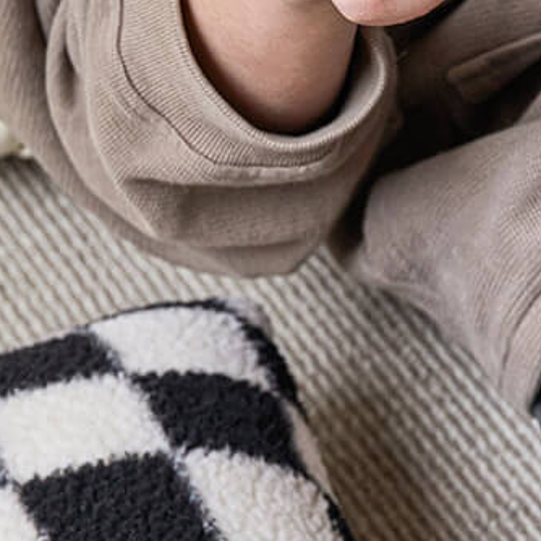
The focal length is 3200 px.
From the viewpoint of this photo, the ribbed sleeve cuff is 1.28 m away.
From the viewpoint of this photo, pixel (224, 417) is 1.39 m away.
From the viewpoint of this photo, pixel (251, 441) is 1.39 m away.
